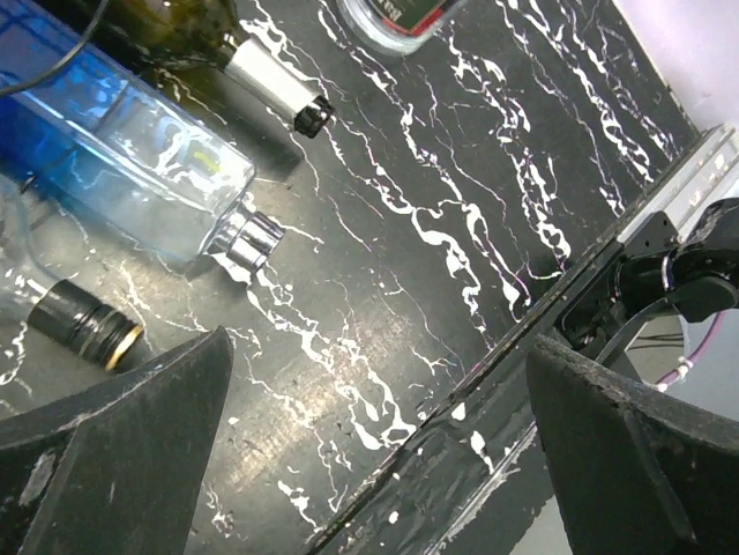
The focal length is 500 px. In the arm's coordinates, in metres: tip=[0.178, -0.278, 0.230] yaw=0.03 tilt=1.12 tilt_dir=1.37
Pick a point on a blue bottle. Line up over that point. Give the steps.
Blue bottle: pixel (117, 153)
Where the gripper would land: (245, 364)
Gap right in the picture ≈ -0.084 m
Gap up in the picture ≈ 0.103 m
Picture right, in the arm's axes = (cos(yaw), sin(yaw)) = (cos(0.03), sin(0.03)) = (1.000, 0.030)
Picture up, in the arm's axes = (-sin(yaw), cos(yaw)) = (-0.030, 1.000)
Move = gap right × picture right + gap up × picture up = -0.084 × (1.000, 0.030) + 0.103 × (-0.030, 1.000) = (-0.087, 0.100) m
New position = tip + move = (0.178, -0.278) + (-0.087, 0.100) = (0.091, -0.178) m
Length of the move = √((-0.087)² + 0.100²) = 0.133 m
Lined up already (within 0.02 m)? 0.133 ≥ 0.02, so no
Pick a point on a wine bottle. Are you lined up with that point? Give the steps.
Wine bottle: pixel (178, 34)
Where the gripper would land: (245, 364)
Gap right in the picture ≈ -0.060 m
Gap up in the picture ≈ 0.195 m
Picture right, in the arm's axes = (cos(yaw), sin(yaw)) = (cos(0.03), sin(0.03)) = (1.000, 0.030)
Picture up, in the arm's axes = (-sin(yaw), cos(yaw)) = (-0.030, 1.000)
Move = gap right × picture right + gap up × picture up = -0.060 × (1.000, 0.030) + 0.195 × (-0.030, 1.000) = (-0.066, 0.193) m
New position = tip + move = (0.178, -0.278) + (-0.066, 0.193) = (0.112, -0.085) m
Length of the move = √((-0.066)² + 0.193²) = 0.204 m
Lined up (within 0.02 m)? 0.204 ≥ 0.02, so no
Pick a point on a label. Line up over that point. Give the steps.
Label: pixel (413, 22)
Where the gripper would land: (245, 364)
Gap right in the picture ≈ 0.104 m
Gap up in the picture ≈ 0.257 m
Picture right, in the arm's axes = (cos(yaw), sin(yaw)) = (cos(0.03), sin(0.03)) = (1.000, 0.030)
Picture up, in the arm's axes = (-sin(yaw), cos(yaw)) = (-0.030, 1.000)
Move = gap right × picture right + gap up × picture up = 0.104 × (1.000, 0.030) + 0.257 × (-0.030, 1.000) = (0.096, 0.260) m
New position = tip + move = (0.178, -0.278) + (0.096, 0.260) = (0.274, -0.018) m
Length of the move = √(0.096² + 0.260²) = 0.277 m
Lined up already (within 0.02 m)? 0.277 ≥ 0.02, so no
